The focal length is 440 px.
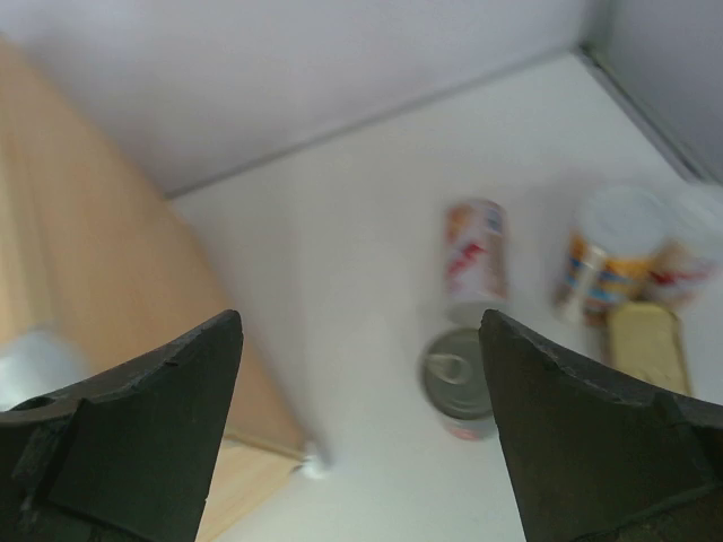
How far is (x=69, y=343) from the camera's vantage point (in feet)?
0.66

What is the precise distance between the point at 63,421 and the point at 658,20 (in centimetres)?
67.2

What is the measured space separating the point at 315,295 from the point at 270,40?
12.82 inches

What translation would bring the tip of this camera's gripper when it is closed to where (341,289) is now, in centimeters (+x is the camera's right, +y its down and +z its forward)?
(-2.6, 0.6, 38.2)

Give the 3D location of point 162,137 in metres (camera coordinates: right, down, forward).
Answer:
(-0.290, -0.191, 0.625)

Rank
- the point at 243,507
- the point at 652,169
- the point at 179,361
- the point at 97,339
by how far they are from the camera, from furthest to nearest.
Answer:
the point at 652,169 > the point at 243,507 > the point at 97,339 > the point at 179,361

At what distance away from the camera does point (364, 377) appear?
1.547 feet

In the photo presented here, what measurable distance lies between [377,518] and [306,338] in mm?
201

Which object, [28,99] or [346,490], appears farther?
[346,490]

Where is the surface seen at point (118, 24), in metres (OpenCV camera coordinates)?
(-0.280, -0.280, 0.495)

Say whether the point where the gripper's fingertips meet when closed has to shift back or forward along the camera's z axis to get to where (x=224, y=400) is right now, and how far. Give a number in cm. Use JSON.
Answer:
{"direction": "back", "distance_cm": 1.9}

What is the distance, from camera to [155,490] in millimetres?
88

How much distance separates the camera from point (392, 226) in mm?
558

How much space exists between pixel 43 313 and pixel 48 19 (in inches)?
17.69

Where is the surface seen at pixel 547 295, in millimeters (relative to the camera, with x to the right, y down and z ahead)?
(193, 26, 467)

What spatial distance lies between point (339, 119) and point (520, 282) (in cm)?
37.3

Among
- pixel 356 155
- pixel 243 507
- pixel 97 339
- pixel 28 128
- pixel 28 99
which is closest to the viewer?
pixel 97 339

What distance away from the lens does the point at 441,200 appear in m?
0.56

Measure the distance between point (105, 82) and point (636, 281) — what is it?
62.7cm

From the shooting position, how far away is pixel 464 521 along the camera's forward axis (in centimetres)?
38.6

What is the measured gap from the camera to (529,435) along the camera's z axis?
106 millimetres

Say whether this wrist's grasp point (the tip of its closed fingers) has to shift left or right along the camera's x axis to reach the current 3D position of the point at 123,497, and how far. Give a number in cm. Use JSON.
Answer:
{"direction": "left", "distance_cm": 4.0}

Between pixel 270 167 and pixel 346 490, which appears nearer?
pixel 346 490

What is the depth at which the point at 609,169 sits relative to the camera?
0.52m

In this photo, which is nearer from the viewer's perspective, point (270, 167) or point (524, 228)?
point (524, 228)

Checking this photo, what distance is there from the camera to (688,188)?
355mm

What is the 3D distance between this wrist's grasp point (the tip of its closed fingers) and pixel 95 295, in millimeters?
182
